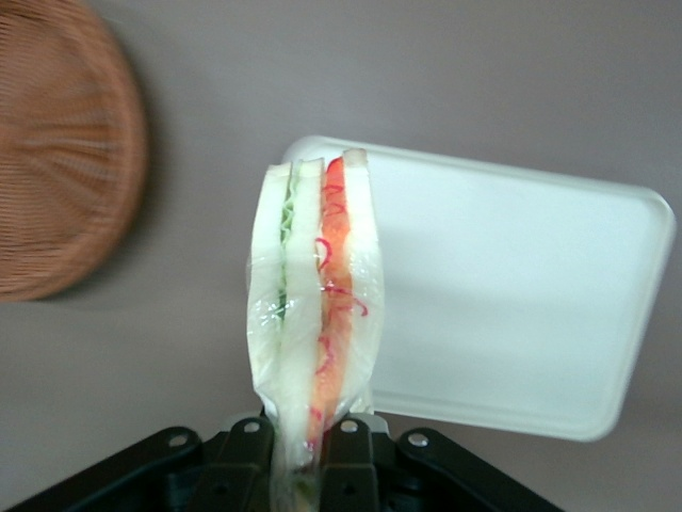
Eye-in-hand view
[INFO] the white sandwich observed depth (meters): 0.146
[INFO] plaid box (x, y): Not in frame
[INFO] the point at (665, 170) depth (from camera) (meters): 0.397
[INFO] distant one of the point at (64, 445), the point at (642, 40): point at (64, 445)
